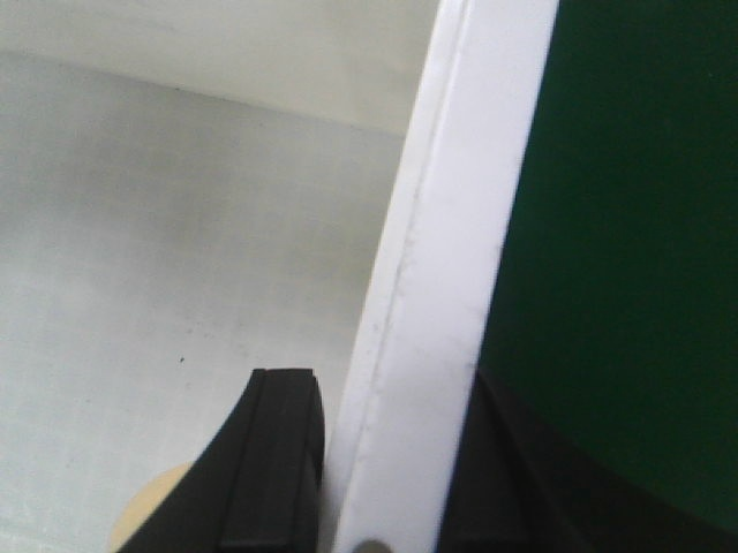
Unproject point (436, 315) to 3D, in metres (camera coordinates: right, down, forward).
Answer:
(0.011, 0.010, 0.094)

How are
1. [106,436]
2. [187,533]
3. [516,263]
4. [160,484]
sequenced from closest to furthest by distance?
[187,533], [160,484], [106,436], [516,263]

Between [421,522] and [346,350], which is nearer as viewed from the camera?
[421,522]

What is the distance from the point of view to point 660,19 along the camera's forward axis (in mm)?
377

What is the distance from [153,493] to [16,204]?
188 mm

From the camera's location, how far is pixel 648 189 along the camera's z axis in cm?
36.2

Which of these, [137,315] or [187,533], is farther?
[137,315]

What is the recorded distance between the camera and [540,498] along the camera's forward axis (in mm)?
74

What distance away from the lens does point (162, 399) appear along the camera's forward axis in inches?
12.09

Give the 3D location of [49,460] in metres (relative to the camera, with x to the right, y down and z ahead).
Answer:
(-0.176, 0.111, 0.313)

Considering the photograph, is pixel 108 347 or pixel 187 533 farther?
pixel 108 347

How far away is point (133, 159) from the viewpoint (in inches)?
13.04

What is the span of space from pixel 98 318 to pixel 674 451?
0.340m

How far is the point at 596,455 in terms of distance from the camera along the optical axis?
332 mm

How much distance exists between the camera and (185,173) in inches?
12.97

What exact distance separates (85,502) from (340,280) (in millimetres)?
176

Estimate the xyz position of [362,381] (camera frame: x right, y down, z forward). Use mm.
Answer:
(-1, 21, 94)

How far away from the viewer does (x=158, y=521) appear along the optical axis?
0.074m

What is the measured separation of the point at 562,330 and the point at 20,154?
34.1 centimetres

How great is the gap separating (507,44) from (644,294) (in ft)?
0.967

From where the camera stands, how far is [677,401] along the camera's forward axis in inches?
13.45

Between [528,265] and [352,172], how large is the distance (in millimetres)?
126

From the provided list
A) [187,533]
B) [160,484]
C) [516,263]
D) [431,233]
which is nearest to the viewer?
[187,533]
